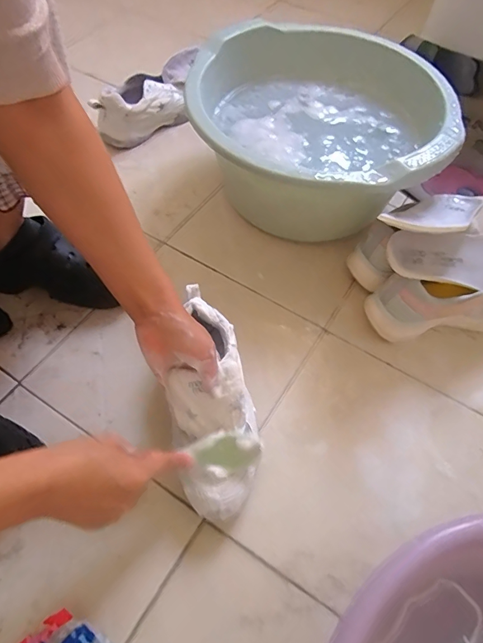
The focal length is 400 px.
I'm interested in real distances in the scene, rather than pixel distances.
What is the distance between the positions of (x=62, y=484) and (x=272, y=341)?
1.099 feet

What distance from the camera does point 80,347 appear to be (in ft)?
1.85

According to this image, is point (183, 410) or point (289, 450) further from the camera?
point (289, 450)

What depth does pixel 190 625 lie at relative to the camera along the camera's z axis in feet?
1.32

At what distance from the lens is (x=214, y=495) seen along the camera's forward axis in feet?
1.37

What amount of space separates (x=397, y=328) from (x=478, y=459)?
0.19m

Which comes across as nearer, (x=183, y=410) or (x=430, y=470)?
(x=183, y=410)

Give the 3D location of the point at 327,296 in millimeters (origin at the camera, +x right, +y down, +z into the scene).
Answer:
(133, -38, 612)

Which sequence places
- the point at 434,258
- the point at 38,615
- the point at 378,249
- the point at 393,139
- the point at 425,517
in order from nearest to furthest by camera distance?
1. the point at 38,615
2. the point at 425,517
3. the point at 434,258
4. the point at 378,249
5. the point at 393,139

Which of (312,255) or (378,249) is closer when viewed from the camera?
(378,249)

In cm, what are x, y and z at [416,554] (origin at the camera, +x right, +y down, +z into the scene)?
(15.3, 20.4, 34.2)

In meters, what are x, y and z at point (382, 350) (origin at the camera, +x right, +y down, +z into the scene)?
(0.201, 0.041, 0.566)

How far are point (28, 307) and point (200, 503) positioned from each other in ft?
1.26

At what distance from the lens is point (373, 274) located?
0.57 metres

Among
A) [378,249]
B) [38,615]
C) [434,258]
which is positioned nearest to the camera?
[38,615]

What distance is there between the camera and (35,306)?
1.958ft

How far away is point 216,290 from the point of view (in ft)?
2.01

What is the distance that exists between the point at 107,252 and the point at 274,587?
1.258 feet

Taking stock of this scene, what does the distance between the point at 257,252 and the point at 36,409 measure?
1.286 ft

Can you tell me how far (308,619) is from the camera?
0.40 metres

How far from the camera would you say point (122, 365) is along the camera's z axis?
0.55m

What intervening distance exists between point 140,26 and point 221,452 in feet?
4.53

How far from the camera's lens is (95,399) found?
1.720ft
